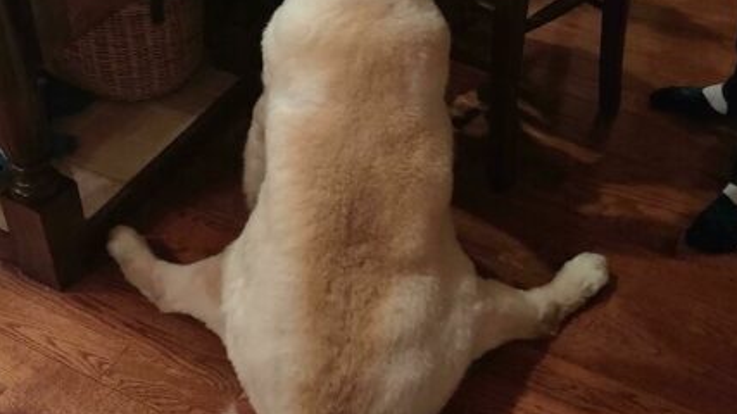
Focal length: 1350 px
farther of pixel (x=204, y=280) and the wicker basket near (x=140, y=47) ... wicker basket near (x=140, y=47)
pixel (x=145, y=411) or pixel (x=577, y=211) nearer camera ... pixel (x=145, y=411)
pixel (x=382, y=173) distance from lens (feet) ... 5.5
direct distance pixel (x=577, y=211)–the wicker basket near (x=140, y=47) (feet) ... 2.5
